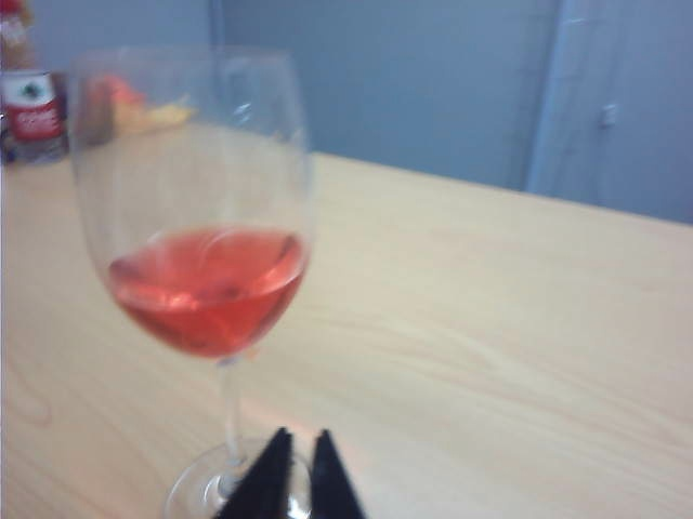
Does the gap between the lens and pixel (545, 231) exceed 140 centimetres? no
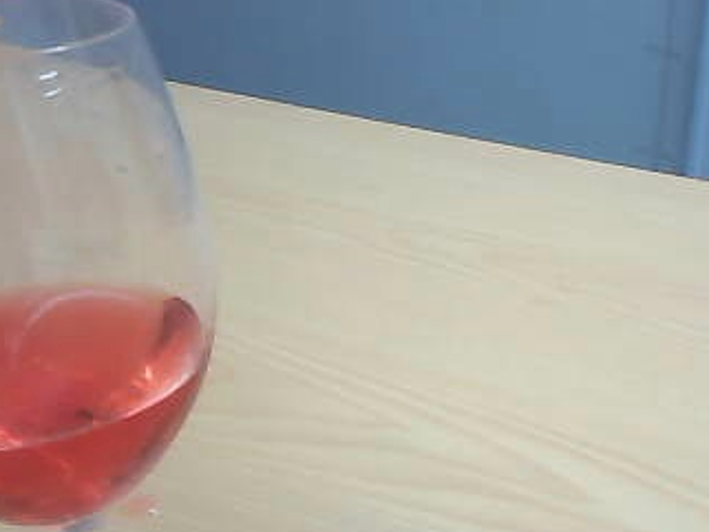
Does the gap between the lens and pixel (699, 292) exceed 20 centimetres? yes
